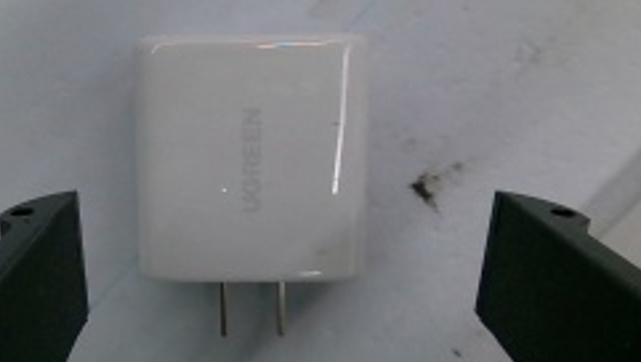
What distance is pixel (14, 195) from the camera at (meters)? Depth: 0.132 m.
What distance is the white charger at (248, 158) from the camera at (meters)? Depth: 0.112 m.
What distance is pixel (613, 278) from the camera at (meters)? Depth: 0.080 m.
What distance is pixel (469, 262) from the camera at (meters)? Depth: 0.149 m.
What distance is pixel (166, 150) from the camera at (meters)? Depth: 0.110 m.
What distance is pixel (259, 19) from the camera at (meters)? Depth: 0.138 m.
